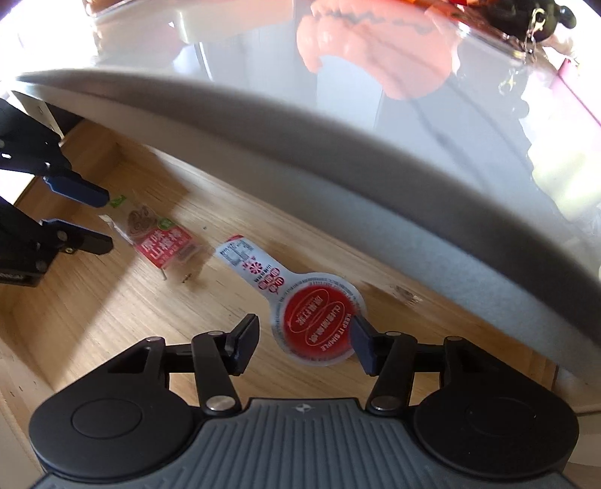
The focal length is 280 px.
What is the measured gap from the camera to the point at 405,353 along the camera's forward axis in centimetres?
8.0

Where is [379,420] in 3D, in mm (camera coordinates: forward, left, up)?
(51, -16, -36)

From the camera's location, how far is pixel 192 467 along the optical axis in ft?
0.118

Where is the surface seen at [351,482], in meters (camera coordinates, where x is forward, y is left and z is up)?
(0.035, -0.007, -0.038)

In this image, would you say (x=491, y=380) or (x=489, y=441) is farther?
(x=491, y=380)

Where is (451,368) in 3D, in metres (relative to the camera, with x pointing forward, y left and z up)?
(0.068, -0.042, -0.032)

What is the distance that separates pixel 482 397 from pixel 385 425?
0.087 feet

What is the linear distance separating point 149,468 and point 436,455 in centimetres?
5.3

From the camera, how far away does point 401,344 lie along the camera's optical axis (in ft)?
0.279

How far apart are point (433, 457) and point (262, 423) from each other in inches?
1.42

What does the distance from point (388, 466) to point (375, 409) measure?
0.055 ft

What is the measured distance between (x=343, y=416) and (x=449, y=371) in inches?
1.43

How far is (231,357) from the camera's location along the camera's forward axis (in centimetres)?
8.9

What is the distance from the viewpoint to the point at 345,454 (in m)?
0.042

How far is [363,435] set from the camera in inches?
1.88

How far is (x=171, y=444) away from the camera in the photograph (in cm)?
4.0

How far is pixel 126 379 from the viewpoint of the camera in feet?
0.186

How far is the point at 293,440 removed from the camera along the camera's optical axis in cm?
4.7

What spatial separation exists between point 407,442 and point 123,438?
5.7 centimetres
